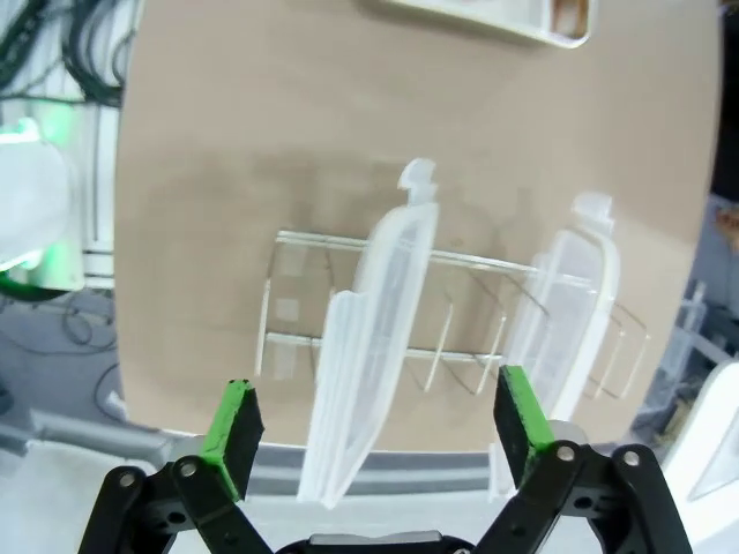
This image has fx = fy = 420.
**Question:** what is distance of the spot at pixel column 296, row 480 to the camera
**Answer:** 55.3 in

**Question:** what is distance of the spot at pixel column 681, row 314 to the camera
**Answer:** 57.7 in

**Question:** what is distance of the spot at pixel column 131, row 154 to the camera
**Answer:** 11.1 in

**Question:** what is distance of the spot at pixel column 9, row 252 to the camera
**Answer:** 12.7 in

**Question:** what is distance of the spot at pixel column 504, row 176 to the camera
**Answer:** 13.0 in

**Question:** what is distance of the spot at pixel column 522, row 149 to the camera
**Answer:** 12.8 in

